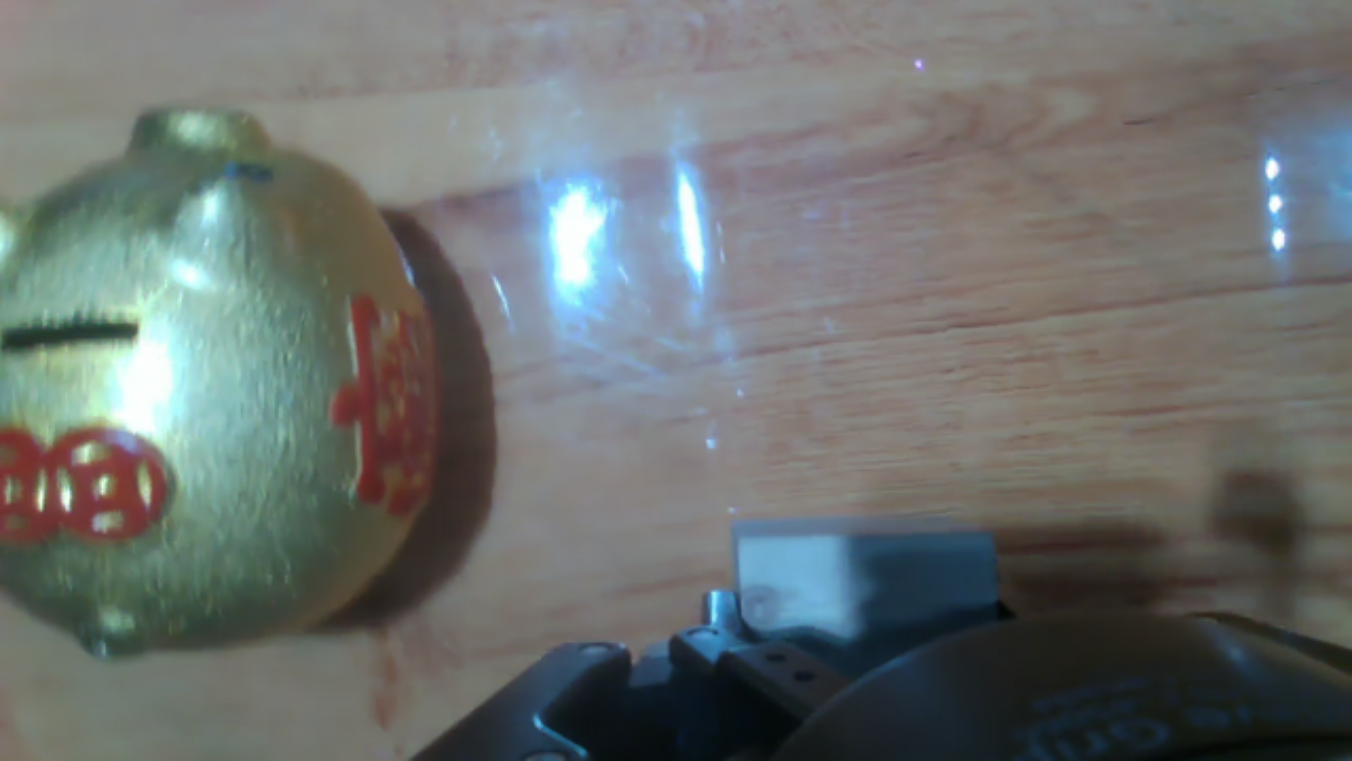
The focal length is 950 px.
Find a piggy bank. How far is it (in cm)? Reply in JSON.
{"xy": [218, 368], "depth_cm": 23.4}
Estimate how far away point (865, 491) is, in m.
0.336
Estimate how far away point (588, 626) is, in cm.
34.5
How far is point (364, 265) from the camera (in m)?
0.270
